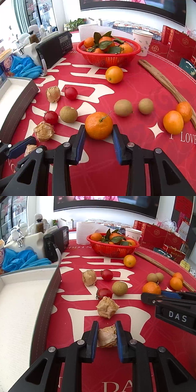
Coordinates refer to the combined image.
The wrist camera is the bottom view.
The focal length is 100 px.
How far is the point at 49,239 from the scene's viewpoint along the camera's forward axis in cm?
19.4

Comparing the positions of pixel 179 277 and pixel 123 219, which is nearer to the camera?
pixel 179 277

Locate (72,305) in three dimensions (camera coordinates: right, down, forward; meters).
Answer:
(-0.040, 0.018, 0.150)

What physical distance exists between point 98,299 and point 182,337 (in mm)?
164

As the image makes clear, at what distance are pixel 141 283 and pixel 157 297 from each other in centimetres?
8.4

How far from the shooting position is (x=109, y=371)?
0.279 feet

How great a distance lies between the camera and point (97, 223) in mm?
307

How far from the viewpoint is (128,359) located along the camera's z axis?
0.06 metres

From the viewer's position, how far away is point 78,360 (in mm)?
57

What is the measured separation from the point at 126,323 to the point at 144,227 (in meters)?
1.40

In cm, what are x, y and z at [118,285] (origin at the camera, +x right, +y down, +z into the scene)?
(3.3, -1.4, 15.3)

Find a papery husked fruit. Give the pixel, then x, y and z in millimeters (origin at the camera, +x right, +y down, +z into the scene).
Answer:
(107, 338), at (9, 48, 96)

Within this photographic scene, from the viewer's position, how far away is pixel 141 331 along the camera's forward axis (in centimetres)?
12.2

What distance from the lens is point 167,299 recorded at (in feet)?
0.30

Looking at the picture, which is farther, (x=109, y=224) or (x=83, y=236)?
(x=109, y=224)

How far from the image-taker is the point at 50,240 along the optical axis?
19.7 cm

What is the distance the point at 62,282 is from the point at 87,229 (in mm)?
252

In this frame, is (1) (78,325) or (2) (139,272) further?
(2) (139,272)
